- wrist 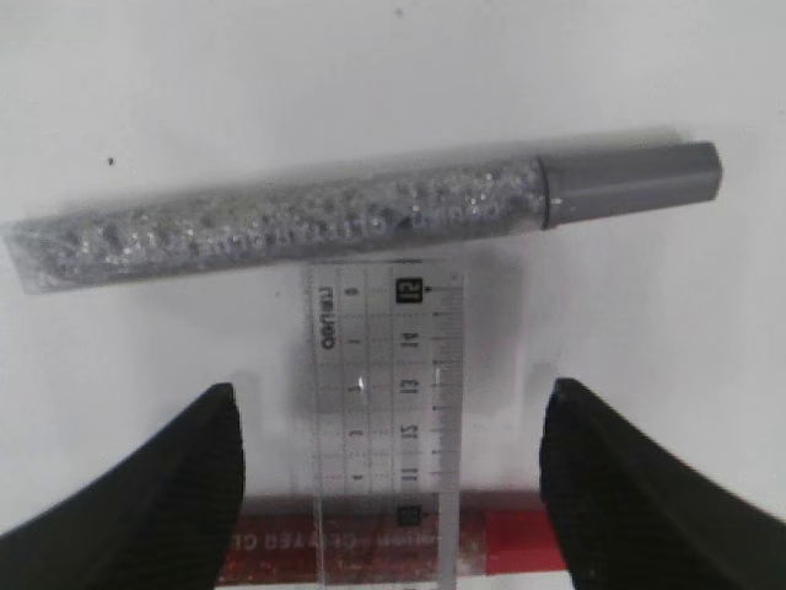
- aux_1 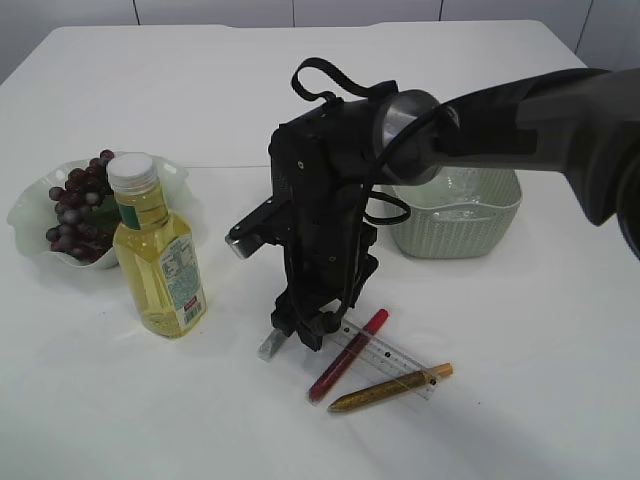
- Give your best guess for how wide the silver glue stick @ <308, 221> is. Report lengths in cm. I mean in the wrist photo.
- About 1.3 centimeters.
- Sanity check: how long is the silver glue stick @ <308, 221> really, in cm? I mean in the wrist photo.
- About 12.9 centimeters.
